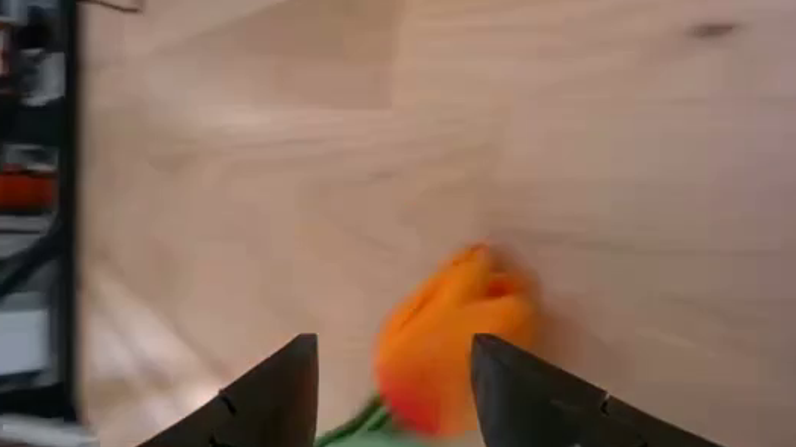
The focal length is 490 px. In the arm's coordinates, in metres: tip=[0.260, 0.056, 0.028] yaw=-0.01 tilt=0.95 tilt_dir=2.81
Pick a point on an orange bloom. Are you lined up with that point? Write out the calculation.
Orange bloom: at (447, 341)
Where the gripper would land if lowered vertically: (428, 345)
Error right in the picture ≈ 0.002 m
Error up in the picture ≈ 0.001 m
Picture right, in the arm's axes = (cos(yaw), sin(yaw)) = (cos(-0.01), sin(-0.01)) = (1.000, -0.010)
Picture up, in the arm's axes = (-sin(yaw), cos(yaw)) = (0.010, 1.000)
Move = error right × picture right + error up × picture up = 0.002 × (1.000, -0.010) + 0.001 × (0.010, 1.000) = (0.002, 0.001) m
New position = tip + move = (0.260, 0.056) + (0.002, 0.001) = (0.262, 0.057) m
Distance to move = √(0.002² + 0.001²) = 0.002 m
Lined up (within 0.02 m)? 0.002 < 0.02, so yes
